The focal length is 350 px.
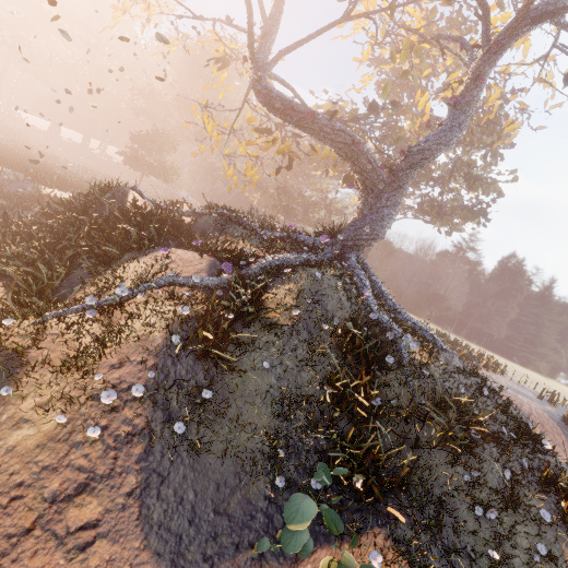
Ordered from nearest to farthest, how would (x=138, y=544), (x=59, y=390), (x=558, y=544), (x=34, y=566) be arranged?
(x=34, y=566) → (x=138, y=544) → (x=59, y=390) → (x=558, y=544)

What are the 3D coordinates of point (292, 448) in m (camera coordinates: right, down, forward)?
(0.20, 3.73, 7.93)

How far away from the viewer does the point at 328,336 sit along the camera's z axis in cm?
1080

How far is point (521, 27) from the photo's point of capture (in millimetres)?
12715

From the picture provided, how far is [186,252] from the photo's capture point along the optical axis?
38.7ft

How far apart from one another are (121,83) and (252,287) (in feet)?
239

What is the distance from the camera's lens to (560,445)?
20602mm

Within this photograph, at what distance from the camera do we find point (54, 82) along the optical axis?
60652 mm

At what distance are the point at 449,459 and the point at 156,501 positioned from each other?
640 centimetres

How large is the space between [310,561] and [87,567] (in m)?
3.72

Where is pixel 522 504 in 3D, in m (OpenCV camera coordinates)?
(5.85, 5.39, 8.37)

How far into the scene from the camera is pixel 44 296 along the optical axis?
976 centimetres

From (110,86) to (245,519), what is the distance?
80.6 meters

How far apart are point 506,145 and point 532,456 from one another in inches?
1453

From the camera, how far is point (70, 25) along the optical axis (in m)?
56.4

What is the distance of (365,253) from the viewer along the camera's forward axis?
139 ft

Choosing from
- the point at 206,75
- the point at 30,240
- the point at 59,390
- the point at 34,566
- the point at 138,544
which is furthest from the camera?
the point at 206,75

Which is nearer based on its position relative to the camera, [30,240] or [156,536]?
[156,536]

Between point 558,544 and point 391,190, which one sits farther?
point 391,190

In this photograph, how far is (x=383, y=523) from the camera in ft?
22.9

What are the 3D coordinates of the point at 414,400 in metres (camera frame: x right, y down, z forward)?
(3.48, 3.09, 9.16)

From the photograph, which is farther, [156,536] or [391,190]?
[391,190]

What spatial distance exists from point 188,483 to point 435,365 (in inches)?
319
